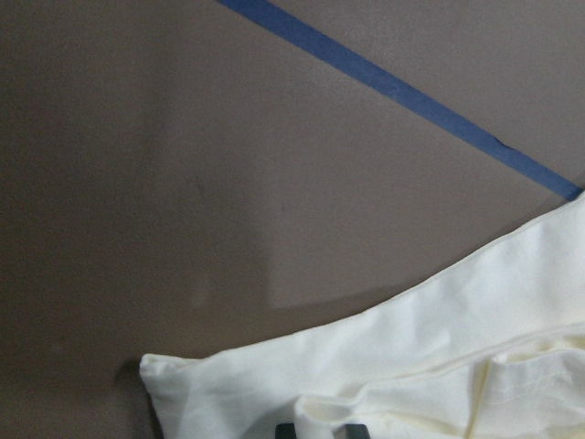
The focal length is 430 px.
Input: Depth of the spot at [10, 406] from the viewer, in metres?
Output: Roughly 0.134 metres from the viewpoint.
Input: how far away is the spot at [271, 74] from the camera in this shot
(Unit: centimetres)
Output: About 16.2 centimetres from the camera.
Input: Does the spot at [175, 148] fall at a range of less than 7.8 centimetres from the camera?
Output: nope
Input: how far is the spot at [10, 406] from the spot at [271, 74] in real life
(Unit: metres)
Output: Approximately 0.143 metres.
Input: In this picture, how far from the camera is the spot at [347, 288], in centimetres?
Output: It's about 18.1 centimetres away.
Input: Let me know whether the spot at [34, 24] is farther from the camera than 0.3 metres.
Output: nope
